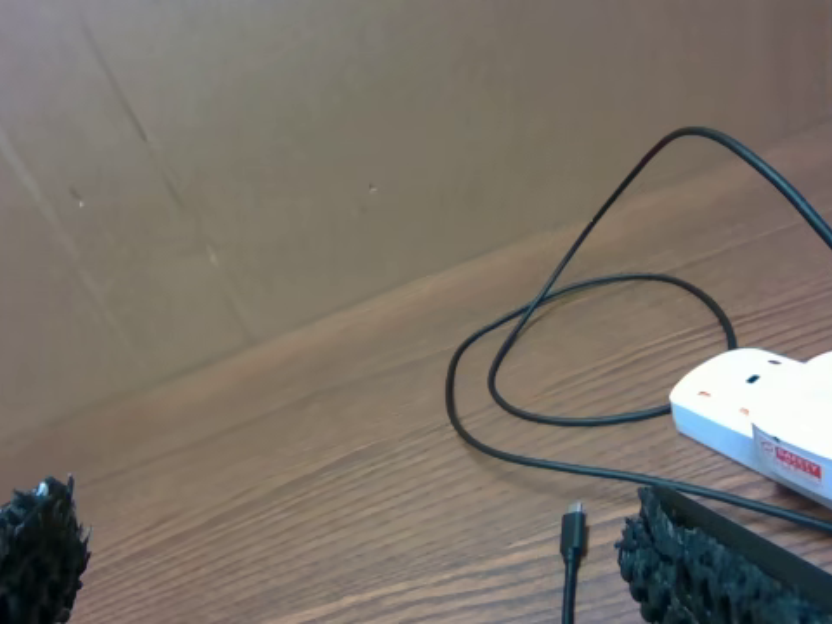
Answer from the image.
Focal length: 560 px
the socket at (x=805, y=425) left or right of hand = right
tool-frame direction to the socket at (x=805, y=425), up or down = down
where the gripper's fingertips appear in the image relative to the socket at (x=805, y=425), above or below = below
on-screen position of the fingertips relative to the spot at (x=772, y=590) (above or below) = above
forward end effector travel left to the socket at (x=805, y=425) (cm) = 11.9
